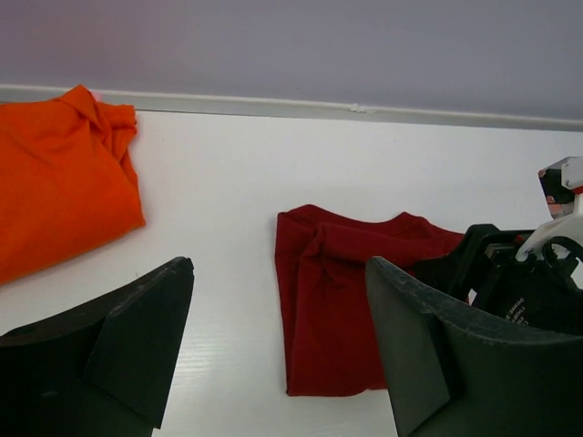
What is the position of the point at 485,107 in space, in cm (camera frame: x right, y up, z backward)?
(34.0, 20.6, -62.9)

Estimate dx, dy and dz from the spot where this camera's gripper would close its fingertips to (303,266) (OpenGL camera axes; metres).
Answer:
(0.017, -0.034, -0.269)

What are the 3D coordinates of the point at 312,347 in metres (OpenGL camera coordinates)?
(0.020, -0.132, -0.380)

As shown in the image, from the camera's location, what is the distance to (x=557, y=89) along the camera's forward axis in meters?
0.599

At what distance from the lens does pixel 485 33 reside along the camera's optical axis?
485mm

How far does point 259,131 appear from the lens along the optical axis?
52.9 cm

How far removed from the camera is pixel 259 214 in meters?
0.473

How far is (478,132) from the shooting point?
0.606 metres

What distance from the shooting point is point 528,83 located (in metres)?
0.581

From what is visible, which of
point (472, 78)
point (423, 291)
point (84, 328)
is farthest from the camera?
point (472, 78)

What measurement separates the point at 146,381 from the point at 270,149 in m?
0.443

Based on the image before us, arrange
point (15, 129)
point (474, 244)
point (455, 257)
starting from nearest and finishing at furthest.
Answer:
point (474, 244) → point (455, 257) → point (15, 129)

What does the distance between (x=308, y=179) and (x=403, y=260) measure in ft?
0.563

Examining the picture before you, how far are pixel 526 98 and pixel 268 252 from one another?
0.532 metres

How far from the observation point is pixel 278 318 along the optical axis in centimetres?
42.2

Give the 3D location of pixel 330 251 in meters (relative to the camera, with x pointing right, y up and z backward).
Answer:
(0.042, -0.032, -0.412)

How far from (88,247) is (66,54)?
0.273 m

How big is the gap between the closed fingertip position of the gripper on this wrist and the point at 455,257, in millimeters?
204

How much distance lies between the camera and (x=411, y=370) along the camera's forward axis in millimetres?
94

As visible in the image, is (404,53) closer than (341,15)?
No

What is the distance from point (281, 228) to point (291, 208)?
4.6 centimetres

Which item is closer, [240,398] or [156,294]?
[156,294]

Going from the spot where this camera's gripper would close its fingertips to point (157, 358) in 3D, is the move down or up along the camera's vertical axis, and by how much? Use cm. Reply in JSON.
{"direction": "down", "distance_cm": 2.6}

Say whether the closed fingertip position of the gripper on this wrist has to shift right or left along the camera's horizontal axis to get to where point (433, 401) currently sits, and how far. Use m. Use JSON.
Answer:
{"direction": "right", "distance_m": 0.037}

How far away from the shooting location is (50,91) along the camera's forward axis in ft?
1.678

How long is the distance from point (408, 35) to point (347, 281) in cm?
34.5

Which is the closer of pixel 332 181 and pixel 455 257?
pixel 455 257
